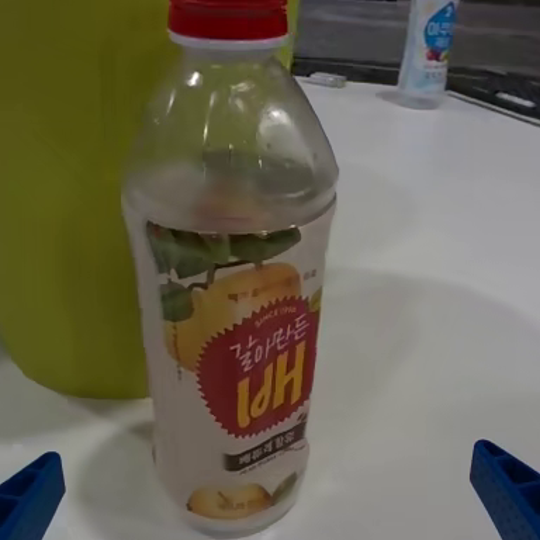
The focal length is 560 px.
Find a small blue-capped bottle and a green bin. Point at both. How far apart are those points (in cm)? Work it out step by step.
Small blue-capped bottle: pixel (429, 18), depth ≈ 68.1 cm
Green bin: pixel (58, 120), depth ≈ 19.5 cm
Difference in the image plane ≈ 40.3 cm
Depth difference = 68.1 - 19.5 = 48.6 cm
Distance = sqrt(difference in the image plane^2 + depth difference^2) = sqrt(40.3^2 + 48.6^2) = 63.1 cm
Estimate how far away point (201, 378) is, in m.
0.18
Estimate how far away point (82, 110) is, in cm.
19.2
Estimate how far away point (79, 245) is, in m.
0.23
